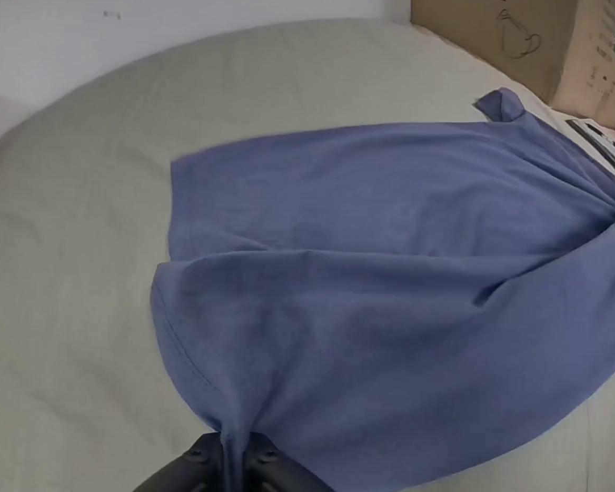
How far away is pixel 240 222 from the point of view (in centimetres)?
25.3

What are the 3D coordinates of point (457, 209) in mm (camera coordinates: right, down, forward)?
(143, -39, 267)

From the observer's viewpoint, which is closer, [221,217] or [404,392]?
[404,392]

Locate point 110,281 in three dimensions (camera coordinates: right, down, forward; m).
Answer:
(-0.173, 0.026, 0.224)

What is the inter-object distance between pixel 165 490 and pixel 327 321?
13.2 centimetres

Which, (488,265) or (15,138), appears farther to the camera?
(15,138)

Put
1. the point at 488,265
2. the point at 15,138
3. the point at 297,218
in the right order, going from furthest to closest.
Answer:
the point at 15,138
the point at 297,218
the point at 488,265

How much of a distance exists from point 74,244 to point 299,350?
267 mm

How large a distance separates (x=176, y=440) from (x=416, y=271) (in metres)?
0.196

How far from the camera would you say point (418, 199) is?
0.271 m

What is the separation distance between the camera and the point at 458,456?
0.138 meters

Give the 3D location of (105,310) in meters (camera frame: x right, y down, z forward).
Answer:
(-0.169, 0.049, 0.206)

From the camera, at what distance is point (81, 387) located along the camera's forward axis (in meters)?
0.165

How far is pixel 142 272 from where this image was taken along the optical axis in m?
0.230

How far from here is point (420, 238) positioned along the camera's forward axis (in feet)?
0.798

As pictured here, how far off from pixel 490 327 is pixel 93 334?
306mm

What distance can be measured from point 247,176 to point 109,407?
242 mm

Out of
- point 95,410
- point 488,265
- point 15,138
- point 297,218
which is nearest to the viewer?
point 95,410

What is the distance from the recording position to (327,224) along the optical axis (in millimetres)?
251

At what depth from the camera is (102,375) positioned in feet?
0.568

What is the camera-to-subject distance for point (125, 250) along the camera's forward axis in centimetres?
24.4

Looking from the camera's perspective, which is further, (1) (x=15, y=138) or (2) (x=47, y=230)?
(1) (x=15, y=138)

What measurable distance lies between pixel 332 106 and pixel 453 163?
172 millimetres
